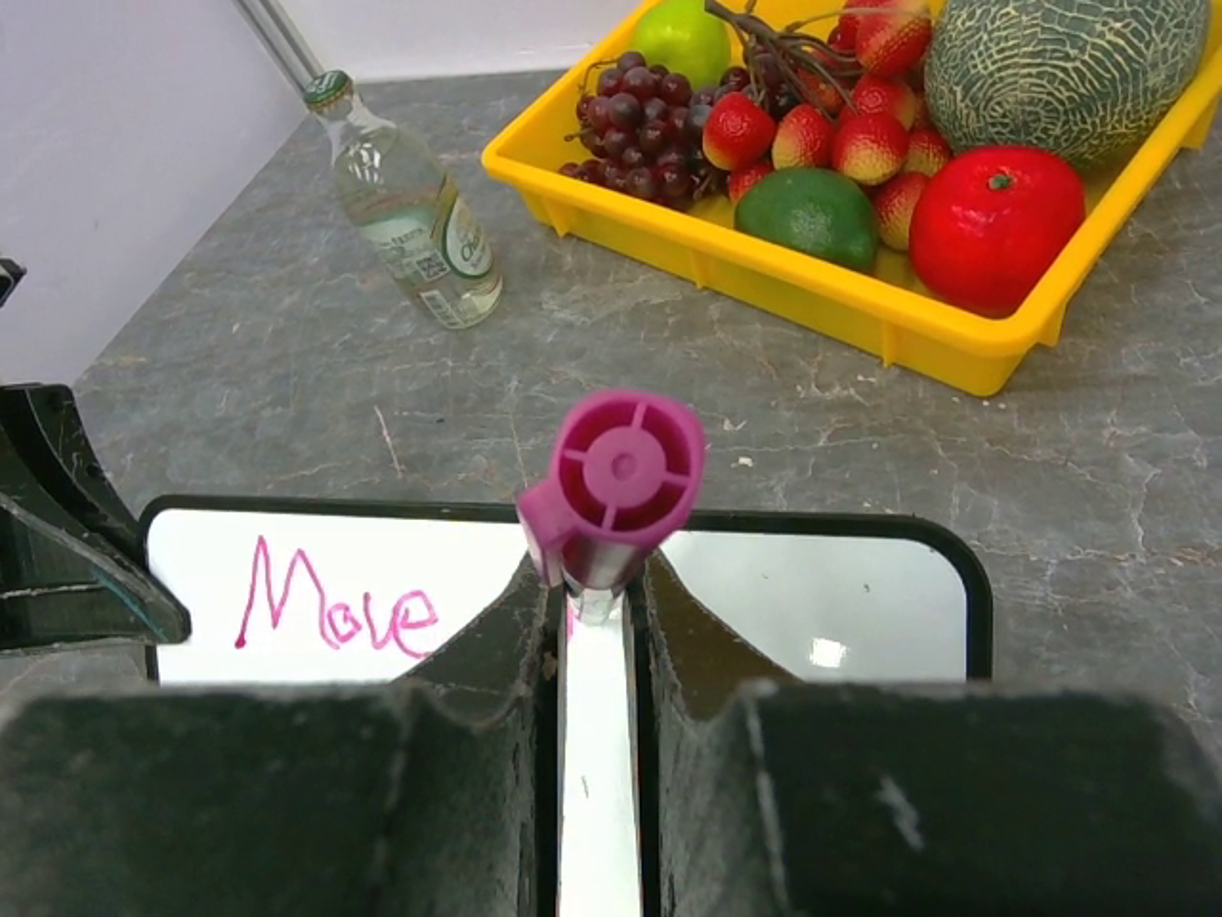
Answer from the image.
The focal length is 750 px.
- In terms of depth, which comes first from the camera: the bottle at pixel (401,199) or the magenta marker at pixel (621,488)?
- The magenta marker.
- What width must the gripper clear to close on the bottle at pixel (401,199)?
- Around 6 cm.
- From where this photo was taken, how far away is the yellow tray at pixel (884,314)?
- Around 33 cm.
- The bottle at pixel (401,199) — real length?
- Around 17 cm.
- depth from camera for the melon at pixel (1066,77)
- Around 33 cm.
